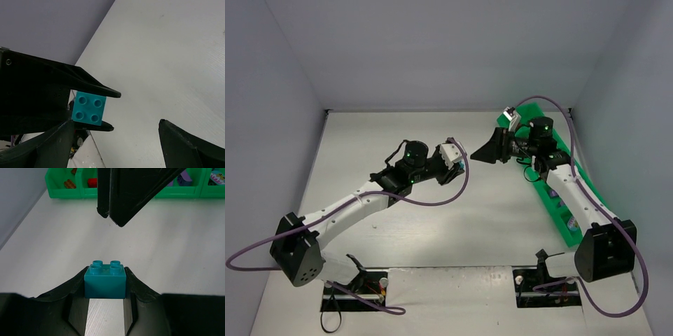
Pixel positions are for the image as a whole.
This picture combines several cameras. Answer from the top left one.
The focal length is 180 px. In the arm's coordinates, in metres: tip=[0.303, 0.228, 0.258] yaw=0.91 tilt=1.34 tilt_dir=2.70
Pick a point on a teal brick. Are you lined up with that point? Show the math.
Teal brick: pixel (89, 109)
Spot straight below the gripper: (217, 149)
Gap right in the picture ~ -0.043 m
Gap up in the picture ~ 0.023 m
Picture right, in the arm's axes = (cos(yaw), sin(yaw)) = (cos(0.91), sin(0.91)) = (0.614, 0.790)
Picture up, in the arm's axes = (-sin(yaw), cos(yaw)) = (-0.790, 0.614)
Move = gap right * picture right + gap up * picture up = -0.043 * (0.614, 0.790) + 0.023 * (-0.790, 0.614) = (-0.045, -0.020) m
Target = tip + move = (0.303, 0.228) + (-0.045, -0.020) = (0.258, 0.208) m
Length of the move = sqrt((-0.045)**2 + (-0.020)**2) = 0.049 m
Lined up (within 0.02 m)? 0.049 >= 0.02, so no
